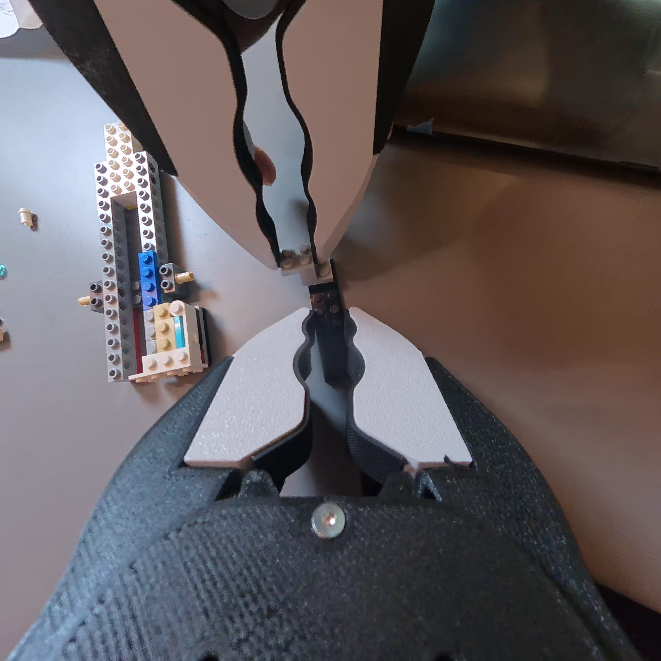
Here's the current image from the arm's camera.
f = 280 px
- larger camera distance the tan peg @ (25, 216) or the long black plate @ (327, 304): the tan peg
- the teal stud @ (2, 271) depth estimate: 6.8 inches
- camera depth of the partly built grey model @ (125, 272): 6.2 inches
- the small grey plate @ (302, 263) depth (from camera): 5.3 inches
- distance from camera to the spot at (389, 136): 6.4 inches
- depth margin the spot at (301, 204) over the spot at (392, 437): 3.6 inches
